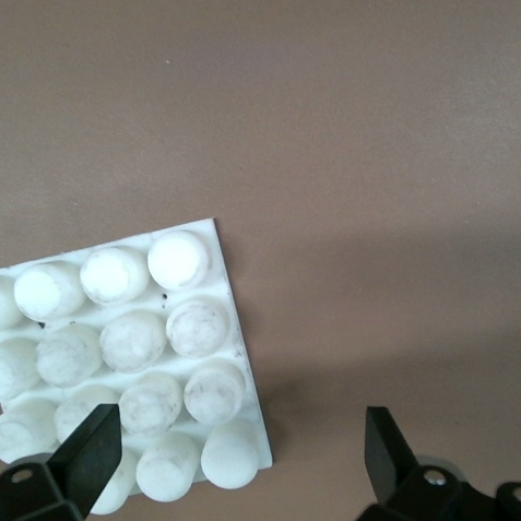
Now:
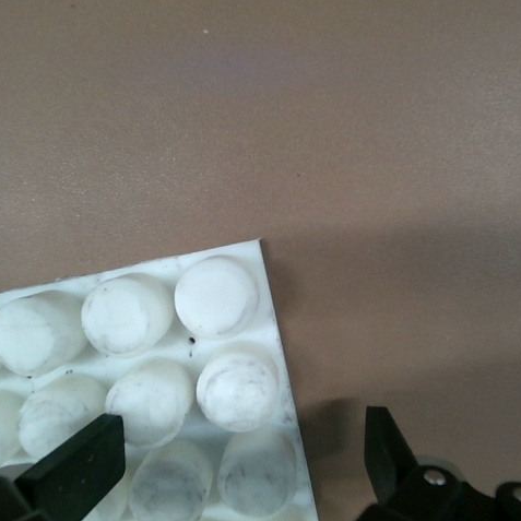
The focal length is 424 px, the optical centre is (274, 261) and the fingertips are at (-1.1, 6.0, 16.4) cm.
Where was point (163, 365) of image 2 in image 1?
[142, 313]
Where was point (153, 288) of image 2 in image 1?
[133, 256]
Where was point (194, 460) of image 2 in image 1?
[167, 383]
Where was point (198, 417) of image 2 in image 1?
[169, 352]
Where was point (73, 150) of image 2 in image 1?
[71, 154]
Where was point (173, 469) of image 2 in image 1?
[150, 388]
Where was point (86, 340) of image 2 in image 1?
[84, 295]
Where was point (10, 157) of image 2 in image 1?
[23, 161]
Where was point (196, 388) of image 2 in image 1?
[165, 327]
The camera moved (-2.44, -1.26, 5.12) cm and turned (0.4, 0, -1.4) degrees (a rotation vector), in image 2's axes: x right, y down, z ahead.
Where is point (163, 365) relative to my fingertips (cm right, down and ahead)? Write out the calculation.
Match in image 1: (142, 313)
Lens distortion: small
With the camera's turn undone = (142, 313) rotated by (-0.4, 0, 1.4) degrees = (141, 313)
Disparity in y = 313 − 365 = -52 px
Pixels from centre = 313 − 261 = 52 px
Depth = (focal length × move down − pixels from centre × move ahead) / disparity = (424 × (-1.26) − 52 × 5.12) / (-52) = (-534.24 − 266.24) / (-52) = -800.48 / (-52) = 15.4 cm
Right of the camera = (x − centre x) × depth / focal length = (163 − 274) × 15.4 / 424 = -4.0 cm
Down from the camera = (y − centre y) × depth / focal length = (365 − 261) × 15.4 / 424 = 3.8 cm
Offset = (right, down, depth) − fingertips = (-4.0, 3.8, 15.4) − (-1.1, 6.0, 16.4) = (-2.9, -2.2, -1.0) cm
Between the fingers? no
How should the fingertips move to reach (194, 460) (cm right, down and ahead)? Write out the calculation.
Match in image 1: (167, 383)
Lens distortion: small
With the camera's turn undone = (167, 383) rotated by (-0.4, 0, 1.4) degrees = (164, 384)
Disparity in y = 384 − 460 = -76 px
Pixels from centre = 384 − 261 = 123 px
Depth = (focal length × move down − pixels from centre × move ahead) / disparity = (424 × (-1.26) − 123 × 5.12) / (-76) = (-534.24 − 629.76) / (-76) = -1164 / (-76) = 15.3 cm
Right of the camera = (x − centre x) × depth / focal length = (194 − 274) × 15.3 / 424 = -2.9 cm
Down from the camera = (y − centre y) × depth / focal length = (460 − 261) × 15.3 / 424 = 7.2 cm
Offset = (right, down, depth) − fingertips = (-2.9, 7.2, 15.3) − (-1.1, 6.0, 16.4) = (-1.8, 1.2, -1.1) cm
Between the fingers? maybe
